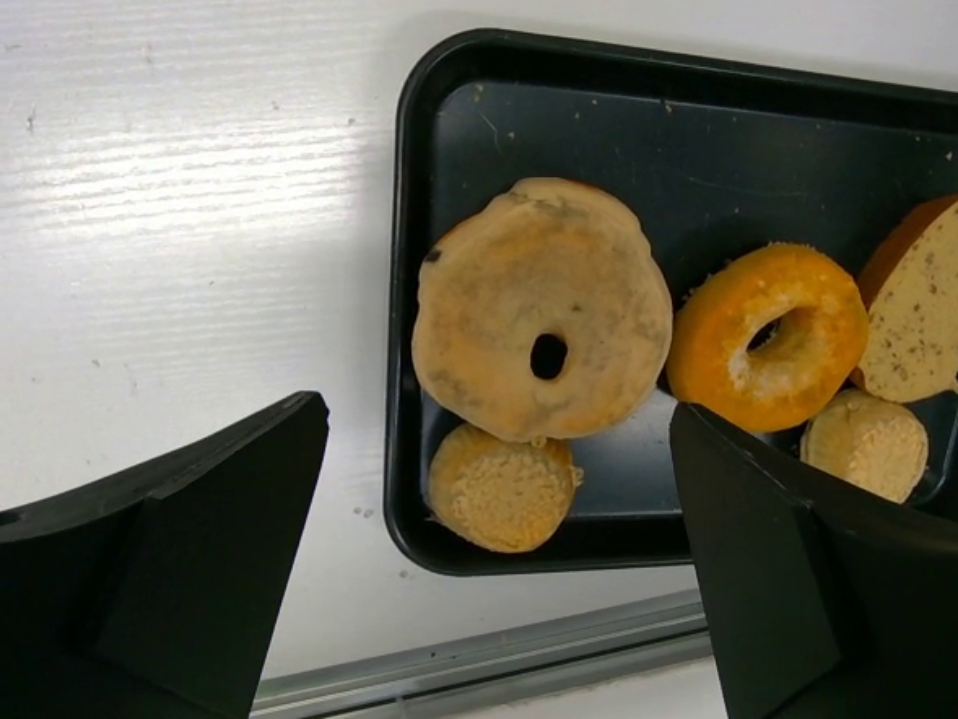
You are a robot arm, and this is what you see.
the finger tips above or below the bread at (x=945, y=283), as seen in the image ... below
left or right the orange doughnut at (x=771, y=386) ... right
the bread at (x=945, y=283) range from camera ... 12.5in
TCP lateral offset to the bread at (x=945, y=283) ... right by 8.6in
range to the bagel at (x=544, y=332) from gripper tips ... 4.5in
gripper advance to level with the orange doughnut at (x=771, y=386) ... 3.5in
